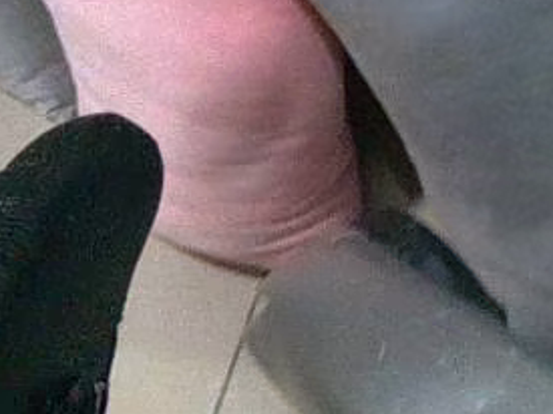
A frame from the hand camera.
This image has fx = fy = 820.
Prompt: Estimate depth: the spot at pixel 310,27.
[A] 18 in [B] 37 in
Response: A

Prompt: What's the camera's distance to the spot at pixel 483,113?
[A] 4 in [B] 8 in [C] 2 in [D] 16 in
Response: D

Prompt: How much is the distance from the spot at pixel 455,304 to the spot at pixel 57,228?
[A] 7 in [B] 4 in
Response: A

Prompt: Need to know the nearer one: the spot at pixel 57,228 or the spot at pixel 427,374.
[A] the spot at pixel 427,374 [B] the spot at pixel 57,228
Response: B

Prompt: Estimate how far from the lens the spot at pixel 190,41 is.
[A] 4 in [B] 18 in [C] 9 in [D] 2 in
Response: B

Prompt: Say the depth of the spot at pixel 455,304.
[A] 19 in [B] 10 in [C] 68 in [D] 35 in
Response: B

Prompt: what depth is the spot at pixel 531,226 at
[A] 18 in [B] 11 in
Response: A

